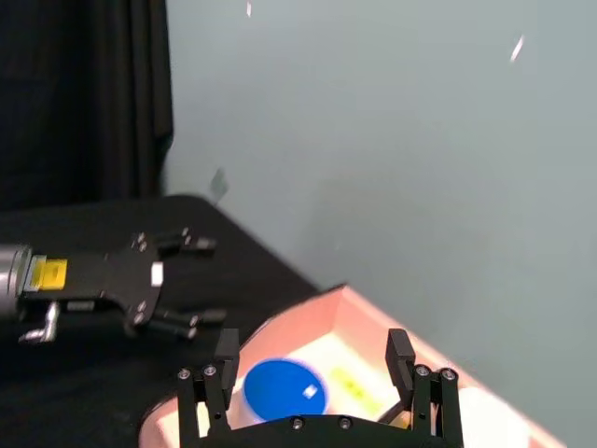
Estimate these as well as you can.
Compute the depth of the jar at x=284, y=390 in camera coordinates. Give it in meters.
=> By my estimate, the jar at x=284, y=390 is 0.218 meters from the camera.
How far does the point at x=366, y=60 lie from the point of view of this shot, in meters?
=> The estimated depth of the point at x=366, y=60 from the camera is 0.451 meters.
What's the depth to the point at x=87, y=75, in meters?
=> From where the picture was taken, the point at x=87, y=75 is about 0.811 meters away.
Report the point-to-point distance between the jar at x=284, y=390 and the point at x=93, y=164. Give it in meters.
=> Measured point to point, the jar at x=284, y=390 and the point at x=93, y=164 are 0.864 meters apart.
